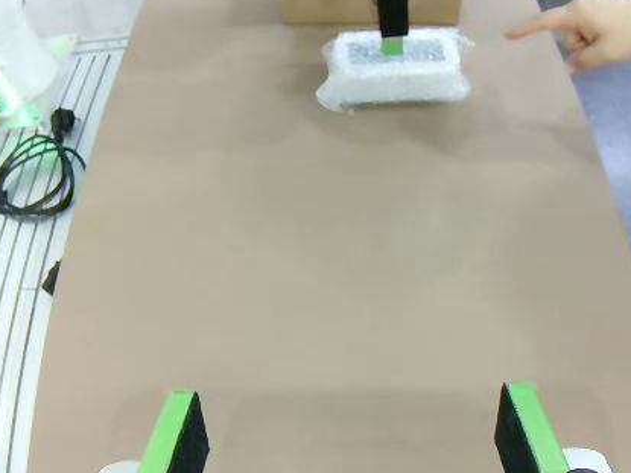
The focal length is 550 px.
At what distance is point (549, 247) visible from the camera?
526mm

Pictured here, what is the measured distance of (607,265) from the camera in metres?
0.51

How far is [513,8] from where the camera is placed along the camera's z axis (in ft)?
2.41

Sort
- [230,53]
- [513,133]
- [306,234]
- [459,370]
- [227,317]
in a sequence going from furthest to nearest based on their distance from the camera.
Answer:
[230,53] > [513,133] > [306,234] > [227,317] > [459,370]

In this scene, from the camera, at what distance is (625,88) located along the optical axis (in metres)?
1.93

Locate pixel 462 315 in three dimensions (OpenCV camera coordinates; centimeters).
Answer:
(13.5, 7.2, 49.2)

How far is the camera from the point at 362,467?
425 mm

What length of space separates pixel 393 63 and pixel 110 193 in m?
0.34

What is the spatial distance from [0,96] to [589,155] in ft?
2.90

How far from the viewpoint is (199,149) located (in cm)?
60.9

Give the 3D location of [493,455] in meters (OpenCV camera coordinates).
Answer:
(0.148, 0.184, 0.423)

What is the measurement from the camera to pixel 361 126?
2.026ft

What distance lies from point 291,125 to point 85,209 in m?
0.25

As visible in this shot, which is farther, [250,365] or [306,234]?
[306,234]

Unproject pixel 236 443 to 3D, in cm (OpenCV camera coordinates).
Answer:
(-6.8, 17.3, 44.1)

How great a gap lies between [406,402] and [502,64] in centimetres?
45.4

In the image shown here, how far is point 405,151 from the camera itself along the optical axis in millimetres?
596

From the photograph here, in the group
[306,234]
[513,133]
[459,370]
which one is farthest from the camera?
[513,133]

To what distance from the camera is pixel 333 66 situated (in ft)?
1.98

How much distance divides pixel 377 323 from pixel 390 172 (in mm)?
172

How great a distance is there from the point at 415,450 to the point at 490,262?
197 mm

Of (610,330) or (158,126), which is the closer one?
(610,330)

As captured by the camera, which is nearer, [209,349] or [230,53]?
[209,349]
